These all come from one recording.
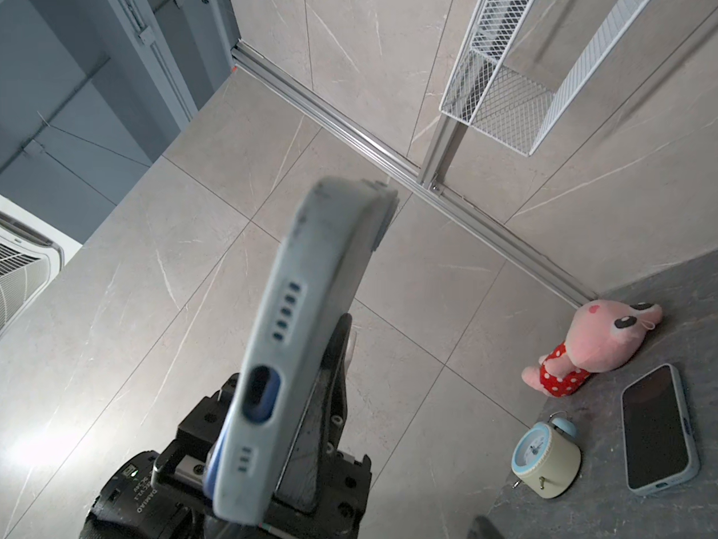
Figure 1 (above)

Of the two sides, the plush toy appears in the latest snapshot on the right.
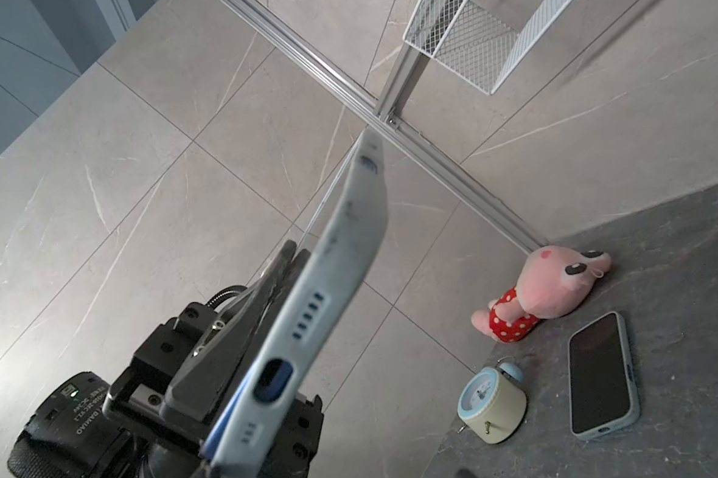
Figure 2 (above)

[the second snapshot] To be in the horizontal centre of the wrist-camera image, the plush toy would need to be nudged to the left.
